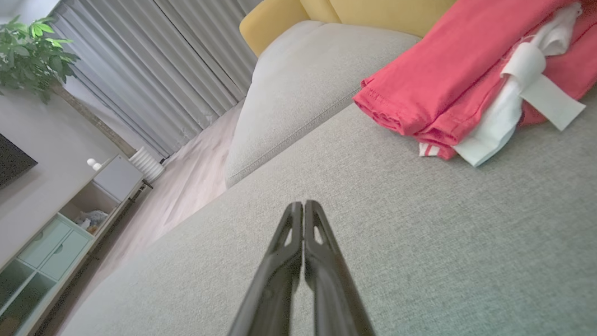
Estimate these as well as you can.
the spot at pixel 101,250 depth estimate = 8 ft
the spot at pixel 592,144 distance from the spot at pixel 190,294 = 1 ft
the spot at pixel 17,166 distance to camera = 7 ft
farthest of the spot at pixel 592,144 and the spot at pixel 62,135 = the spot at pixel 62,135
the spot at pixel 97,197 depth from viewpoint = 8 ft
camera-to-spot at pixel 190,294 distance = 1 ft
